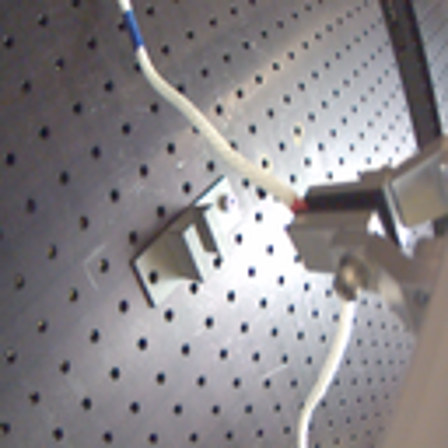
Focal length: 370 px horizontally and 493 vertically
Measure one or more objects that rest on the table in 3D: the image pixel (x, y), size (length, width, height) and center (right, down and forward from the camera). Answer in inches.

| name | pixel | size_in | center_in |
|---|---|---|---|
| metal bracket | [190, 246] | [3.4, 1.6, 1.2] | [-0.6, 0.5, 9.9] |

